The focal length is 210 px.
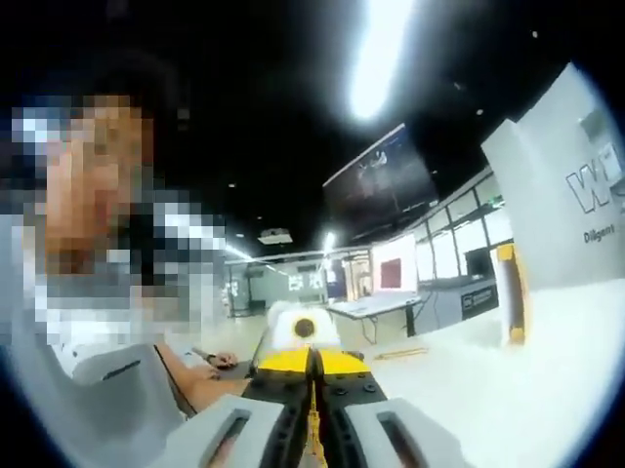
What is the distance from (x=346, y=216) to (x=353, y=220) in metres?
0.05

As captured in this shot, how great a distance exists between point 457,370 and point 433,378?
0.06 meters

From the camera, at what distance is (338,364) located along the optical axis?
9.1 cm

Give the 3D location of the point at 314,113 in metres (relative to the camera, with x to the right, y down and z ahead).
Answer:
(-0.004, -1.478, 1.838)

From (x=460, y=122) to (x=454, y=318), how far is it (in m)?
2.46

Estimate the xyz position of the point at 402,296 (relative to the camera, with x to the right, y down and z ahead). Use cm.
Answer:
(32.0, 16.5, 69.5)

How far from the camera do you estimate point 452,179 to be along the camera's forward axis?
297.6 centimetres

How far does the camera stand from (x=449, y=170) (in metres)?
2.74

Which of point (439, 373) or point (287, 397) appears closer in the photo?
point (287, 397)

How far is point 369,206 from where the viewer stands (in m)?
0.83

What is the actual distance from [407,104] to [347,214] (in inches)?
73.98

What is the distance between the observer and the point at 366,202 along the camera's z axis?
33.14 inches

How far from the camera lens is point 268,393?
0.203ft

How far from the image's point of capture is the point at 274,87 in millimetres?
1457

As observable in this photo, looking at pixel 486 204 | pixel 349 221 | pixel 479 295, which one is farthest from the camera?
pixel 486 204

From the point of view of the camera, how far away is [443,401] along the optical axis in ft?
0.70

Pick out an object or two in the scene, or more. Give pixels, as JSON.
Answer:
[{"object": "counter", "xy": [508, 390]}]

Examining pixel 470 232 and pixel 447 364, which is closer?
pixel 447 364
